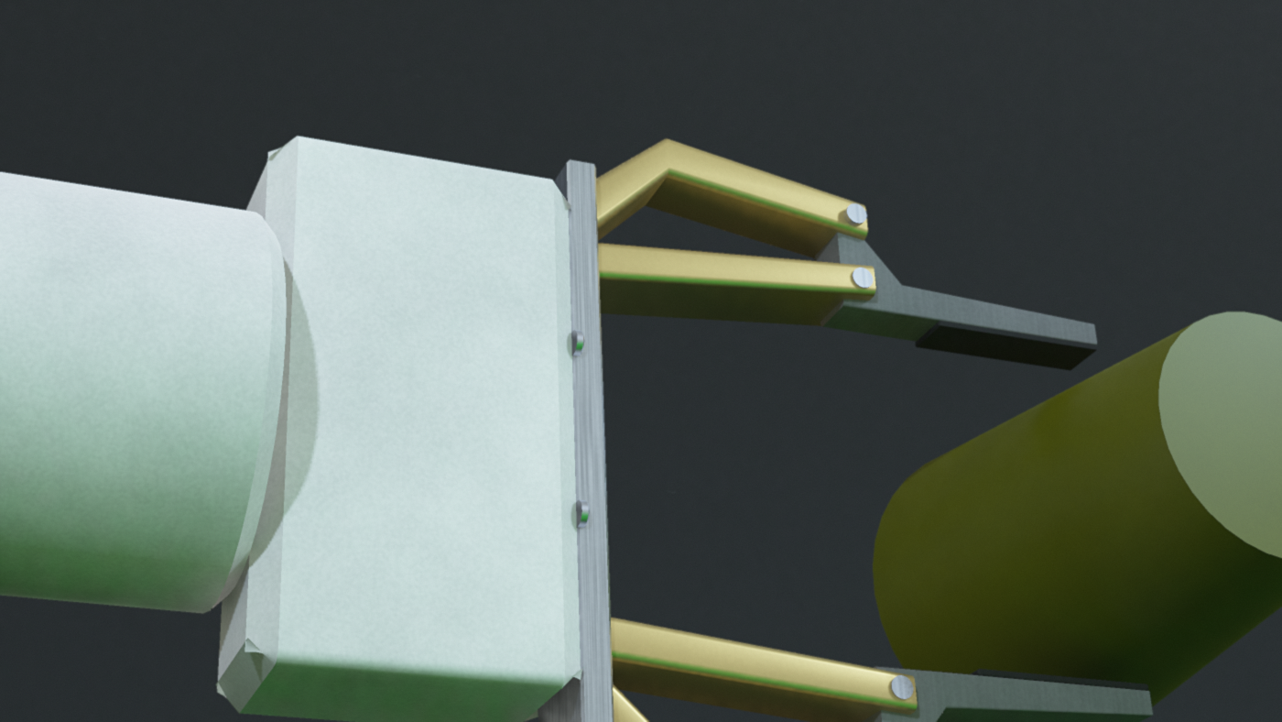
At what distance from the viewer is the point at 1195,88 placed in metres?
1.784

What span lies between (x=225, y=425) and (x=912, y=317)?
15.6cm

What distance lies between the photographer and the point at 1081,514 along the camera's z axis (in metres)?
0.406

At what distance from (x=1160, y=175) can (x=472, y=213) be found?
1.278 meters

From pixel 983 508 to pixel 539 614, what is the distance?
0.375 ft

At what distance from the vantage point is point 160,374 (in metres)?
0.333

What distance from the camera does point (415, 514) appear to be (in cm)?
35.9

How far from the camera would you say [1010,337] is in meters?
0.439

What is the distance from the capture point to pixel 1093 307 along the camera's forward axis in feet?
4.456

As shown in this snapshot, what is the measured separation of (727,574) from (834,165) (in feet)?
1.588

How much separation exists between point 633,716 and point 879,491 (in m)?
0.730

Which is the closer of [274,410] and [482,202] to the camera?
[274,410]

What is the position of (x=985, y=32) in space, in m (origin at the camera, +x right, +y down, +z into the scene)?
(0.281, -0.267, 1.715)

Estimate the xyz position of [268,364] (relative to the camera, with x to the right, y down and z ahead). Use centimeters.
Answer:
(-6.0, 0.1, 33.9)

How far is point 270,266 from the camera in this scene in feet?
1.143

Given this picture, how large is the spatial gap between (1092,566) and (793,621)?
567 millimetres

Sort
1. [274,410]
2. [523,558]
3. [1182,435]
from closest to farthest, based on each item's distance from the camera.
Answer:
[274,410]
[523,558]
[1182,435]

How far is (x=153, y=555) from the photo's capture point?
0.342 m

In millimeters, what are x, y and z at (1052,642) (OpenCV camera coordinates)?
(83, 57, 424)

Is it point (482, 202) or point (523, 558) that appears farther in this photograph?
point (482, 202)

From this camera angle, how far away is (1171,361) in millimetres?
396

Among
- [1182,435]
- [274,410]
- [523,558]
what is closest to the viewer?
[274,410]
